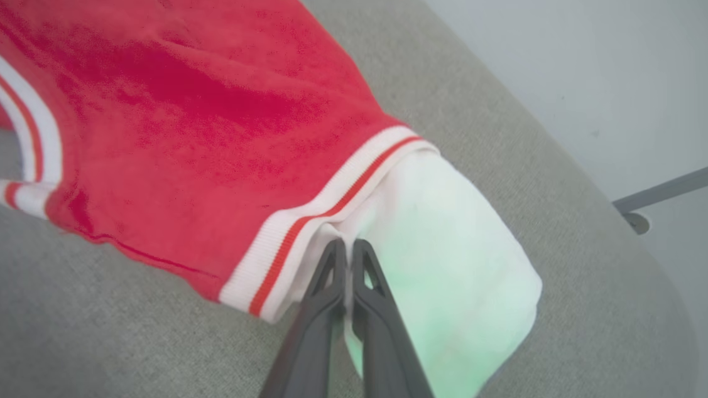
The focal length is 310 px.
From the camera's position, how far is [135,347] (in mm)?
150

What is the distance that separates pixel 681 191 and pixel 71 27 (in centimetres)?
64.8

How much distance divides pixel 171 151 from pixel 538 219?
0.266 meters

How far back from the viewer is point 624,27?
32.7 centimetres

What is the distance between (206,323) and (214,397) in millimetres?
37

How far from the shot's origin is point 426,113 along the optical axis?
0.246 meters

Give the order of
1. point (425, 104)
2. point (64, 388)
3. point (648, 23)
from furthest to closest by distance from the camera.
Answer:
1. point (648, 23)
2. point (425, 104)
3. point (64, 388)

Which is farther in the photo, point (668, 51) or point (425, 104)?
point (668, 51)

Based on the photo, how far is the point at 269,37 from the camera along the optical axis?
7.35 inches

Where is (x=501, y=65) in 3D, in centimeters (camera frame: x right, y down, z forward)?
(20.5, -18.6, 43.4)

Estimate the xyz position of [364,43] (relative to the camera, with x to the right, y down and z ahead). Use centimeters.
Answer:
(0.8, -12.5, 24.6)

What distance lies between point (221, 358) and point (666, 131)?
1.703ft

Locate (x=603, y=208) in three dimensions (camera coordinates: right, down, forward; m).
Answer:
(0.239, 0.009, 0.301)

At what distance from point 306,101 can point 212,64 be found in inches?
2.02

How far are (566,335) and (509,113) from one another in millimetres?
190

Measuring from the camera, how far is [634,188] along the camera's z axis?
1.446 feet

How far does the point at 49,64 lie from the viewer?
14.0 cm

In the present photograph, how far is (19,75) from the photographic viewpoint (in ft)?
0.435

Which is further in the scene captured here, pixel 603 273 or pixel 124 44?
pixel 603 273

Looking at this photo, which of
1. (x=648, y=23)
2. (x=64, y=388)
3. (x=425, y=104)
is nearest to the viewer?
(x=64, y=388)

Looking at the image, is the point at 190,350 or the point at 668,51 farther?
the point at 668,51

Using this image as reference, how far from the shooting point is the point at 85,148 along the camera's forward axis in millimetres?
132

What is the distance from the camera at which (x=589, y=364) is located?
236mm
